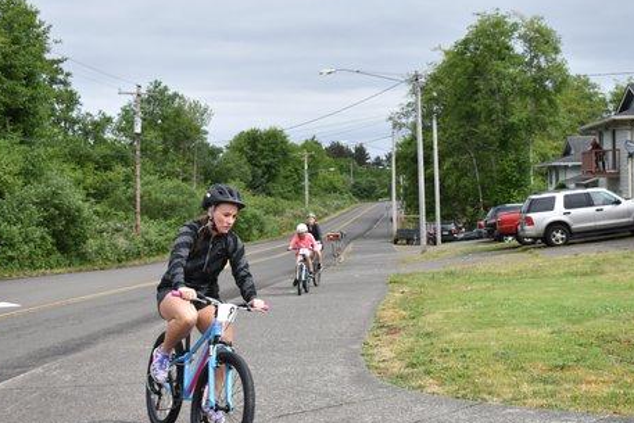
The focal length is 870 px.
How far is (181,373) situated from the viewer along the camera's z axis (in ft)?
21.4

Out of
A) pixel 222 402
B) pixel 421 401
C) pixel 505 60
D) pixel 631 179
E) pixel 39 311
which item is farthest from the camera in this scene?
pixel 505 60

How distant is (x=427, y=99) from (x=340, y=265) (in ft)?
155

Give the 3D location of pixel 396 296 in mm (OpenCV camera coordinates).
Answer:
(1610, 1723, 17741)

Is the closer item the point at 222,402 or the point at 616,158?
the point at 222,402

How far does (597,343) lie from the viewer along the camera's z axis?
379 inches

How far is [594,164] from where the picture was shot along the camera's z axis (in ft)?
163

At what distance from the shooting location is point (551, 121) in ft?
220

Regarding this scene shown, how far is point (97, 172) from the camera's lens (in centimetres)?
7441

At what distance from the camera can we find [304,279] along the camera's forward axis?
1986 cm

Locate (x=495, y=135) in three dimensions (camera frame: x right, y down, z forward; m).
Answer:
(13.82, -5.89, 67.22)

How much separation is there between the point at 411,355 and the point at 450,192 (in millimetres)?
65323

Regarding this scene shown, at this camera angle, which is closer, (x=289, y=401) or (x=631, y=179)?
(x=289, y=401)

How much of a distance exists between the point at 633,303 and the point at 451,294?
437 cm

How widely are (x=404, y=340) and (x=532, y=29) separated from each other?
5968 cm

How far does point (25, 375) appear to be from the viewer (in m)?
9.87

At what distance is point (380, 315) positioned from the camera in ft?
47.1

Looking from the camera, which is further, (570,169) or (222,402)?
(570,169)

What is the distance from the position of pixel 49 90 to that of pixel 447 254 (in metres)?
39.4

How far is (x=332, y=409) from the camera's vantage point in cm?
714

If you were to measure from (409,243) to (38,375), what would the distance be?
1909 inches

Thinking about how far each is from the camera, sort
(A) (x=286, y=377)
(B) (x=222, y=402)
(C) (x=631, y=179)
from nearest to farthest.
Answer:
(B) (x=222, y=402) → (A) (x=286, y=377) → (C) (x=631, y=179)

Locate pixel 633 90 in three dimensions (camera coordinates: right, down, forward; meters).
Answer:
(17.26, -6.58, 47.37)
